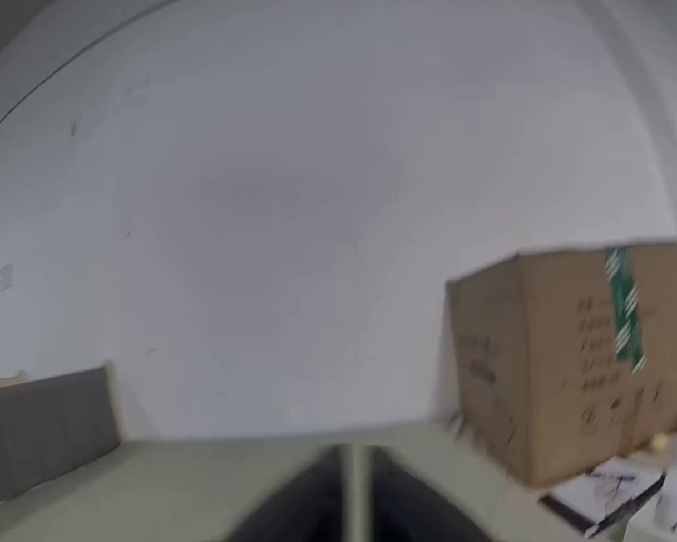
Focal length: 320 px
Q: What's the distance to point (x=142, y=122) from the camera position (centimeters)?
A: Approximately 137.4 cm.
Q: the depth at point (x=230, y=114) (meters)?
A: It's 1.322 m away.
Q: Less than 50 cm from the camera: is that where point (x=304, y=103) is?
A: No.
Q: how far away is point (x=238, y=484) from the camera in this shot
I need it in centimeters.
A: 69.9 cm, roughly.
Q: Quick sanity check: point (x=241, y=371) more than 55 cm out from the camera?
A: Yes.
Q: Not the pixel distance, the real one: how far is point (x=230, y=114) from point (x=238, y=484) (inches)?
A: Best guess: 57.5 in.
